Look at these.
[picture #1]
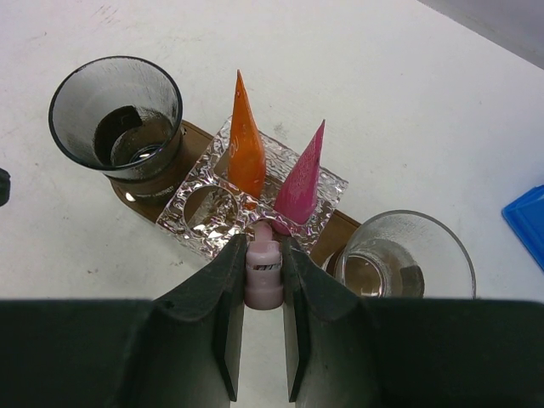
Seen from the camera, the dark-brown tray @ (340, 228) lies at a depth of 31.3 cm.
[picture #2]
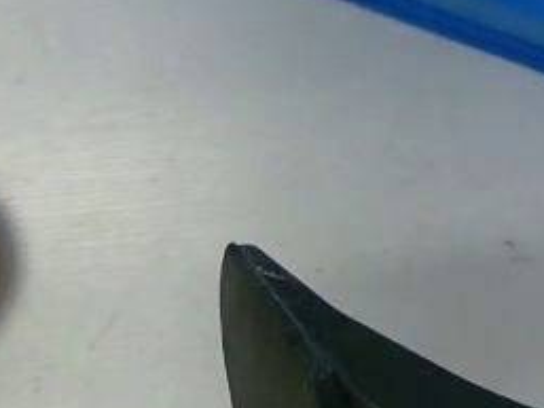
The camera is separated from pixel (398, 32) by 42.1 cm.
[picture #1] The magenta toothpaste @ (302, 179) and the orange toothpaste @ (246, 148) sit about 4.1 cm from each other.
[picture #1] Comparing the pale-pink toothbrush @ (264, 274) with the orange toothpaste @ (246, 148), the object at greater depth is the orange toothpaste.
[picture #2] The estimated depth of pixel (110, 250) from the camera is 41.7 cm.
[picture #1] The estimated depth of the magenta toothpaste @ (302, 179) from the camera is 18.5 cm.
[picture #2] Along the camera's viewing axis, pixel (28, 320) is 41.5 cm out.
